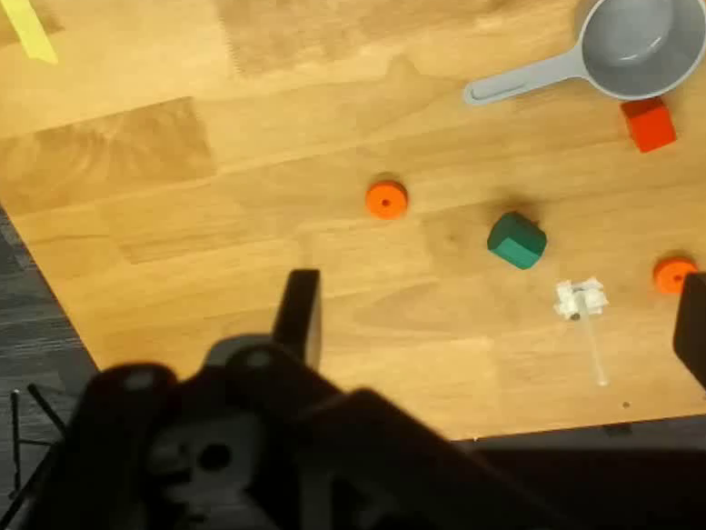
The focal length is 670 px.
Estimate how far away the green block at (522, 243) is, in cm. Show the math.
True size ≈ 4.8 cm
Edge pixels: (493, 226), (541, 255)
Size in pixels = √((541 − 493)² + (255 − 226)²) = 56 px
Depth = focal length × true size ÷ size in pixels = 670 × 4.8 ÷ 56 = 57.4 cm
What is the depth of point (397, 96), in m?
0.554
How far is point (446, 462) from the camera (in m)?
0.084
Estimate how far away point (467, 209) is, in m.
0.602
